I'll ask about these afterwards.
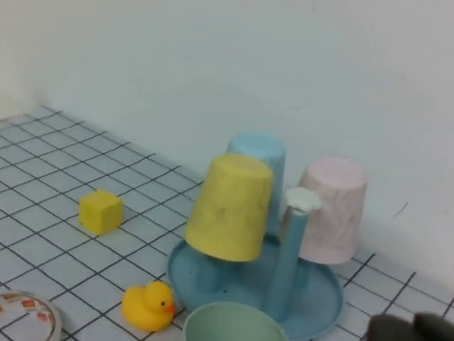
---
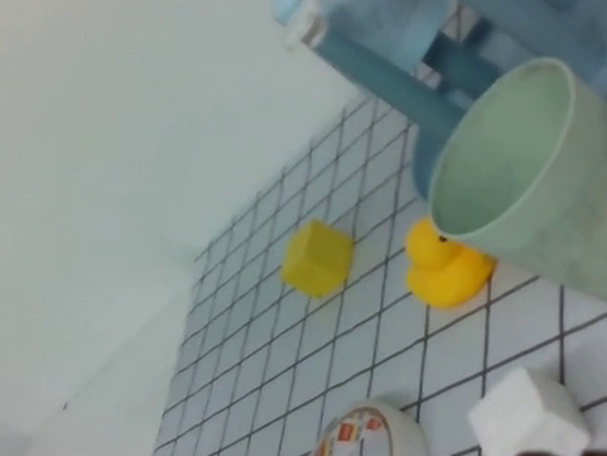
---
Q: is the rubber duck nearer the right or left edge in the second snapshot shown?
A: right
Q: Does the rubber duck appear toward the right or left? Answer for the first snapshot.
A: left
